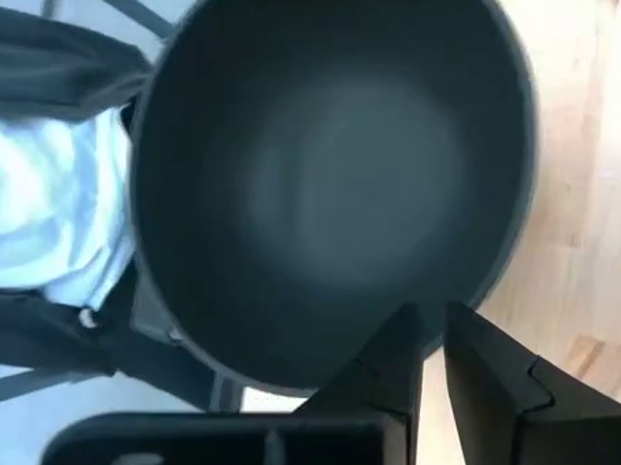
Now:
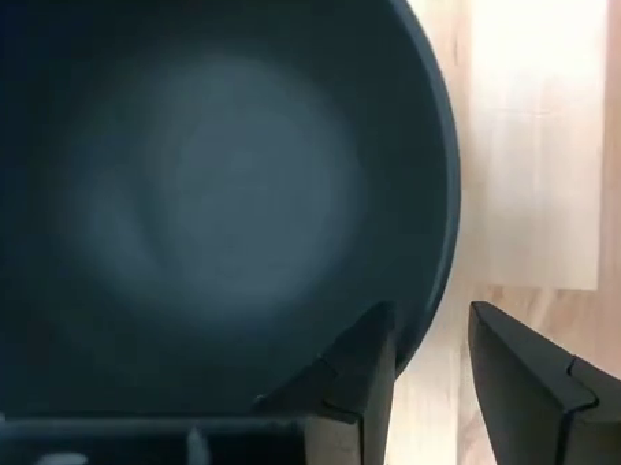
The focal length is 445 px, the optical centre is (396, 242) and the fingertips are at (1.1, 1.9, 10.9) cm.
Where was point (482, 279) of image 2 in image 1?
[584, 333]
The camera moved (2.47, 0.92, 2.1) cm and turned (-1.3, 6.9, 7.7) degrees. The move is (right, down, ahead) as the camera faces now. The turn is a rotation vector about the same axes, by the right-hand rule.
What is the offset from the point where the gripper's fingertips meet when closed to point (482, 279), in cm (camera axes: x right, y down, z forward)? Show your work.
Same point in image 1: (584, 333)
Lens distortion: small
Without the rotation = (584, 333) rotated by (1.3, -6.9, -7.7) degrees = (532, 298)
Disparity in x = 532 - 482 = 50 px
Pixels from centre = 532 - 396 = 136 px
Depth = (focal length * move right - pixels from centre * move ahead) / disparity = (445 * 2.47 - 136 * 2.1) / 50 = (1099.15 - 285.6) / 50 = 813.55 / 50 = 16.3 cm
Right of the camera = (x - centre x) * depth / focal length = (482 - 396) * 16.3 / 445 = 3.2 cm
Down from the camera = (y - centre y) * depth / focal length = (279 - 242) * 16.3 / 445 = 1.4 cm
Offset = (right, down, depth) - fingertips = (3.2, 1.4, 16.3) - (1.1, 1.9, 10.9) = (2.1, -0.5, 5.4) cm
Between the fingers? no
